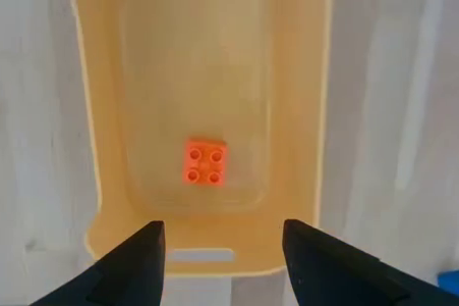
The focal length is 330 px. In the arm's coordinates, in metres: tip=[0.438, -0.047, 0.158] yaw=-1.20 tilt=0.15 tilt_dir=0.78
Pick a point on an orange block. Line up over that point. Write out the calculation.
Orange block: pixel (206, 161)
Going straight down, the gripper lands at: (218, 164)
Error right in the picture ~ -0.010 m
Error up in the picture ~ 0.002 m
Picture right, in the arm's axes = (cos(yaw), sin(yaw)) = (cos(-1.20), sin(-1.20)) = (0.362, -0.932)
Picture up, in the arm's axes = (-sin(yaw), cos(yaw)) = (0.932, 0.362)
Move = error right * picture right + error up * picture up = -0.010 * (0.362, -0.932) + 0.002 * (0.932, 0.362) = (-0.002, 0.010) m
Target = tip + move = (0.438, -0.047) + (-0.002, 0.010) = (0.436, -0.037) m
Length of the move = sqrt((-0.002)**2 + 0.010**2) = 0.010 m
Lined up already (within 0.02 m)? 0.010 < 0.02, so yes
